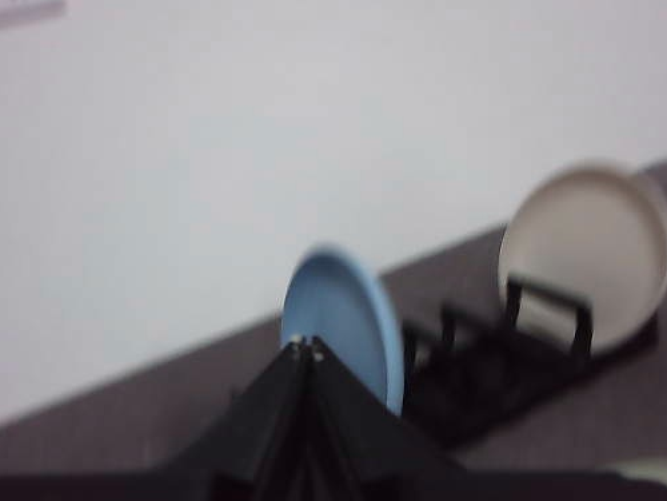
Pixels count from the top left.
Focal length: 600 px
**Question:** What's the range from the camera to the spot at (259, 229)?
**Answer:** 84.8 cm

**Question:** Which one is more in the foreground, the beige plate at pixel (583, 254) or the blue plate at pixel (339, 315)?
**Answer:** The blue plate

**Question:** How far from the camera would you say the spot at (362, 27) is?
**Answer:** 83.7 cm

**Question:** Between the blue plate at pixel (339, 315) and the spot at (40, 164), how far is it?
**Answer:** 41.0 cm

**Question:** For this image, is the camera closer to the spot at (215, 484) or not, when compared with the spot at (520, 72)?
**Answer:** Yes

**Question:** depth of the spot at (627, 78)
**Answer:** 108.1 cm

**Question:** In three-dimensional space, how far apart are the spot at (102, 193) and the beige plate at pixel (583, 254)?
**Answer:** 56.2 cm

**Question:** Less than 100 cm between the lens and the spot at (40, 164)?
**Answer:** Yes

